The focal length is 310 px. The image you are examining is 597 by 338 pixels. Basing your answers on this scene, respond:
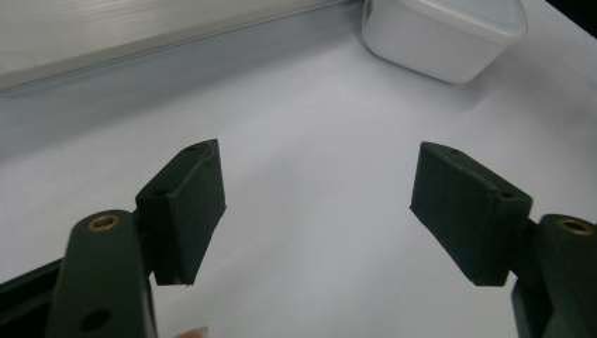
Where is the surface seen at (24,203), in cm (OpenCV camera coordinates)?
(-13.6, 1.7, 15.1)

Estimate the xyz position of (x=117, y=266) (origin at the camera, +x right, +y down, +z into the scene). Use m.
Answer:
(-0.035, 0.019, 0.059)

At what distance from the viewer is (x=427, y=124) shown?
0.257 meters

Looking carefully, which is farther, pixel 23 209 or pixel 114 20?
pixel 114 20

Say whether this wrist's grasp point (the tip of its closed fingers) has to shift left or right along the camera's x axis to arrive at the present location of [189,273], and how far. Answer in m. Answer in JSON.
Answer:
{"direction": "left", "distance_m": 0.033}

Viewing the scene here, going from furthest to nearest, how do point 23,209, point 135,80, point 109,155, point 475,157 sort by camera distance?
1. point 475,157
2. point 135,80
3. point 109,155
4. point 23,209

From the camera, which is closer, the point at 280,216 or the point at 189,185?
the point at 189,185

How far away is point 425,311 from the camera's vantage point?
0.179 metres

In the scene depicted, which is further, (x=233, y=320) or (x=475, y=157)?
(x=475, y=157)

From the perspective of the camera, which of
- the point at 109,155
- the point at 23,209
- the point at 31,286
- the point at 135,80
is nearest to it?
the point at 31,286

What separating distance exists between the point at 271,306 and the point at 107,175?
0.114 metres

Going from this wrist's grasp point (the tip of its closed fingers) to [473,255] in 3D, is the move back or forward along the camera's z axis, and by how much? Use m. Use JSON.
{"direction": "back", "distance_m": 0.029}

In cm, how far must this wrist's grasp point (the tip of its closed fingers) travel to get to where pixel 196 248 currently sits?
4.8

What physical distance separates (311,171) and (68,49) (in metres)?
0.167

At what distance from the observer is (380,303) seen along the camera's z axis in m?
0.175

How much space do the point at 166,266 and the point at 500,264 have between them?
8.5 cm

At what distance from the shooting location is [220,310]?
151mm

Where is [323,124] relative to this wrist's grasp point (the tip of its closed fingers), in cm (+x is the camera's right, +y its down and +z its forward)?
(1.3, -2.8, 11.9)

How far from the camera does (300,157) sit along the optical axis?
8.19 inches

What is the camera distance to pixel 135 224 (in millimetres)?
73

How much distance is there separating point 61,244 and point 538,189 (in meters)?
0.338

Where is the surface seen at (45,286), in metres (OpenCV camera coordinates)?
(-0.053, 0.025, 0.064)

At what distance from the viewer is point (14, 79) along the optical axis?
0.171 metres

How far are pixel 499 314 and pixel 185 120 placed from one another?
23.5 centimetres

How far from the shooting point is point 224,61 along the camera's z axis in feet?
0.757

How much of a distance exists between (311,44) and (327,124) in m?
0.086

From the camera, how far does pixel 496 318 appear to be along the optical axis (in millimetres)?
190
